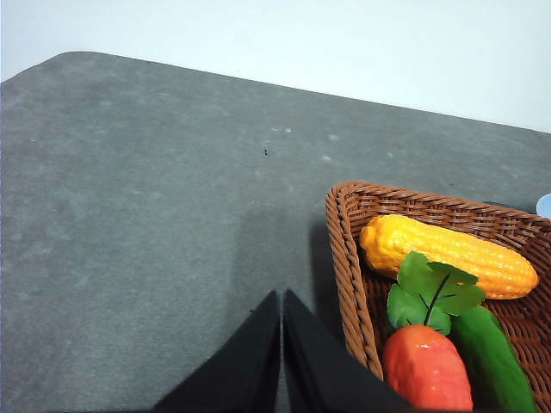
Please tell me the depth of the spot at pixel 13,335 as seen from the camera. Use cm. Return JSON.
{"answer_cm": 22.5}
Please tell me whether the spot at pixel 213,338 or the spot at pixel 103,64 is farther from the camera. Return JSON.
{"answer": "spot at pixel 103,64"}
depth from camera for the spot at pixel 335,75
Use cm. Return JSON.
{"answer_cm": 71.8}
Camera distance of the spot at pixel 177,125? Use cm. Return JSON.
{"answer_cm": 50.0}
How far away does the spot at pixel 461,348 sit from the point where this was shot? Use cm. Return JSON.
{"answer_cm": 23.5}
How much distance separates the camera from the spot at pixel 254,126? Use cm. Return JSON.
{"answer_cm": 54.4}
Work out how far the spot at pixel 335,75 is from the spot at pixel 103,64. Use cm. Return JSON.
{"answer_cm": 39.4}
Checking: how far is the spot at pixel 461,348 from the spot at pixel 13,335? Use cm. Return JSON.
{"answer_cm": 26.2}
